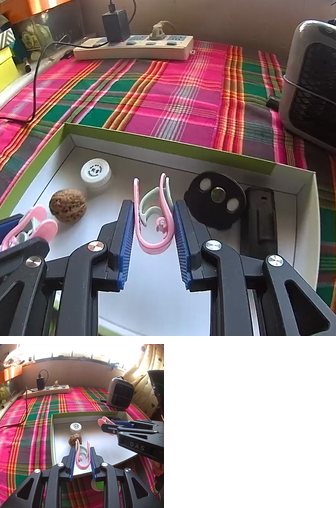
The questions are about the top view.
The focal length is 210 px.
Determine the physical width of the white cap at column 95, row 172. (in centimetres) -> 2.6 cm
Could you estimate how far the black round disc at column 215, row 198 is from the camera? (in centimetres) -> 14.0 cm
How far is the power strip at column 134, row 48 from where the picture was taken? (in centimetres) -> 35.2 cm
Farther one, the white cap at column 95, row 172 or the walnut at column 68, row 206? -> the white cap
